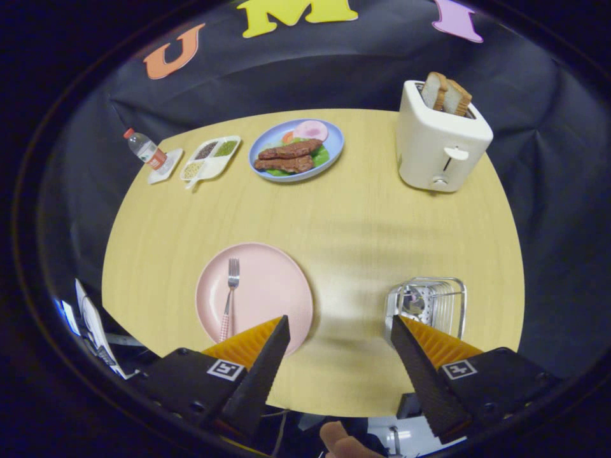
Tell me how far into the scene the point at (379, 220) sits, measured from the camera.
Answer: 32.6 cm
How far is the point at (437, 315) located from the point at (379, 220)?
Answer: 20.2 cm
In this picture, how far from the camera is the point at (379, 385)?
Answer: 20.3 cm
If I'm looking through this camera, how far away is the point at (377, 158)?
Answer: 38.5 cm
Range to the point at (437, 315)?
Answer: 22.6 cm
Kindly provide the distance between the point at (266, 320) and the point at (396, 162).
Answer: 41.1 cm
